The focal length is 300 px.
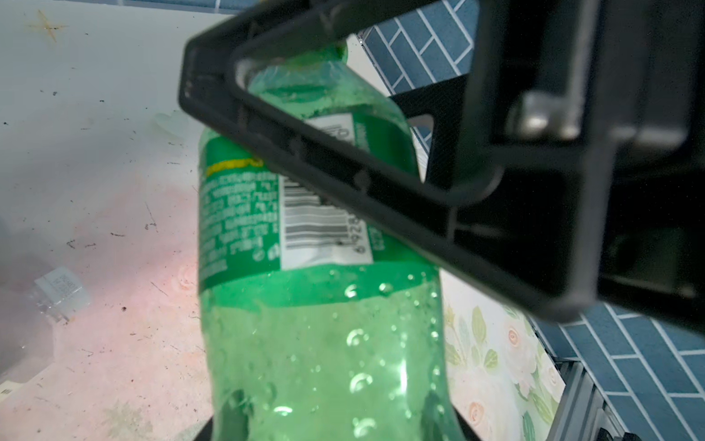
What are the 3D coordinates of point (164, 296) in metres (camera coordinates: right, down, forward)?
(-0.163, 0.061, 0.251)

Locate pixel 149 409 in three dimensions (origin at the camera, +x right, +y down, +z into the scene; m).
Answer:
(-0.154, 0.133, 0.216)

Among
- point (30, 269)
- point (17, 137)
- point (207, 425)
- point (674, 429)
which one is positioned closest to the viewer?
point (207, 425)

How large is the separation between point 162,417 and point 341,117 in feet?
0.86

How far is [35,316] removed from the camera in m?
0.17

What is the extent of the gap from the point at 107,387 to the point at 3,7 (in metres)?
0.34

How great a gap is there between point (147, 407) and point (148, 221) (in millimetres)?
143

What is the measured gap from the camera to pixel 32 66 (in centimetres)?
26.3

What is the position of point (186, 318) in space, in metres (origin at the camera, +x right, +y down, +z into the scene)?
(-0.145, 0.080, 0.253)

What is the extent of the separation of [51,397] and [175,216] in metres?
0.15

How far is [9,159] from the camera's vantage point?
22.7 centimetres

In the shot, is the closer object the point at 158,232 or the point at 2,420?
the point at 2,420

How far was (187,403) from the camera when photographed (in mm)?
230

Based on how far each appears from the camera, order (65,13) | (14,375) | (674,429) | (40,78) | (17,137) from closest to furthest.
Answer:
(14,375)
(17,137)
(40,78)
(65,13)
(674,429)

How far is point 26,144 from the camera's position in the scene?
238mm

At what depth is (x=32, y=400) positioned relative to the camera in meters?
0.18

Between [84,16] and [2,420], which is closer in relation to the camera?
[2,420]

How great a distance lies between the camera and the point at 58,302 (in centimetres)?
17.9

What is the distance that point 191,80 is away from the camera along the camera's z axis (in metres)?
0.06

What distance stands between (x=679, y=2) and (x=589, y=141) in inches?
0.68

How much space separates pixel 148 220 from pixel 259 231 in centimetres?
27.0

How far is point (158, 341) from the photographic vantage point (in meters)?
0.24

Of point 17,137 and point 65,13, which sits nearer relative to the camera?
point 17,137
